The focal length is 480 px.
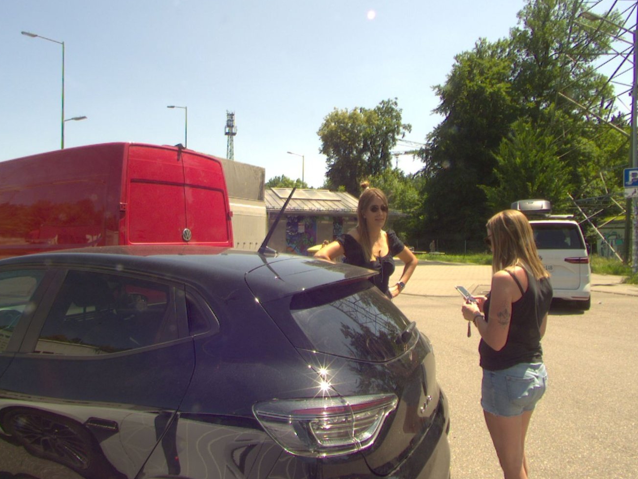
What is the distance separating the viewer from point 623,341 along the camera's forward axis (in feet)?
24.9

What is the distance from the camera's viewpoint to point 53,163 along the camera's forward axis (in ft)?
17.6

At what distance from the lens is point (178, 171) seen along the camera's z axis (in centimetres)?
533

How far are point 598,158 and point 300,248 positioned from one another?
4533 centimetres

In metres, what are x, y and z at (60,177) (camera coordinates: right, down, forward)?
(-2.99, -0.69, 5.24)

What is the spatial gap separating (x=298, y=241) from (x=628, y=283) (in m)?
17.2

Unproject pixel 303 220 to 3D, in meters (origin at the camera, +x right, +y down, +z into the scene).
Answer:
(-1.00, -1.13, 29.71)

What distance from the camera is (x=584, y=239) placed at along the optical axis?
1033cm

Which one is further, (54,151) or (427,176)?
(427,176)

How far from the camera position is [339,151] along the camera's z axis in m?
63.7

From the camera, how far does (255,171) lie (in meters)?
9.29

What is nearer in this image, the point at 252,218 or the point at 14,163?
the point at 14,163

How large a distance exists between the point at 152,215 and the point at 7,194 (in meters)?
2.41

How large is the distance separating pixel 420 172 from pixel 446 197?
4538mm

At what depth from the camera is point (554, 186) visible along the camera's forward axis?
32.6 meters

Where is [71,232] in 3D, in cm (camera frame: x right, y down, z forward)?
(-274, -7, 503)

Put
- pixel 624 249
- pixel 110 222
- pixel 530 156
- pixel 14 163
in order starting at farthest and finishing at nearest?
pixel 624 249 > pixel 530 156 > pixel 14 163 > pixel 110 222

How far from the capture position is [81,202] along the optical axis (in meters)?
4.97

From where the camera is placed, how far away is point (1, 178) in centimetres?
597

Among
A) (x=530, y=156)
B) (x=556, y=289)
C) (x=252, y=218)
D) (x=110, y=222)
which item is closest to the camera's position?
(x=556, y=289)

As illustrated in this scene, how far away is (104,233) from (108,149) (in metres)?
0.88

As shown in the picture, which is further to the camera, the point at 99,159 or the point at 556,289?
the point at 99,159

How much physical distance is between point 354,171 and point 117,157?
202ft
